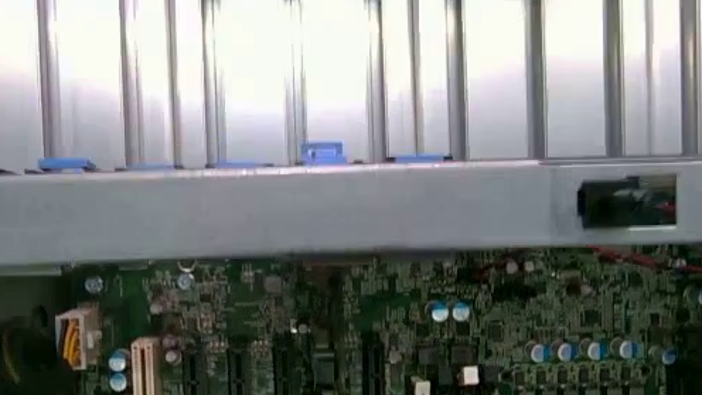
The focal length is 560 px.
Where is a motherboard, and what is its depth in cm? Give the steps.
Position in the image: (521, 363)
Opposite edges: (79, 388), (667, 388)
Apparent size = 667 - 79 = 588 px
Real size ≈ 27.4 cm
Depth = focal length · real size / apparent size = 560 · 27.4 / 588 = 26.1 cm
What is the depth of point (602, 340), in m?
0.258
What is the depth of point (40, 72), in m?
0.267
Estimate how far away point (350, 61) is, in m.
0.273
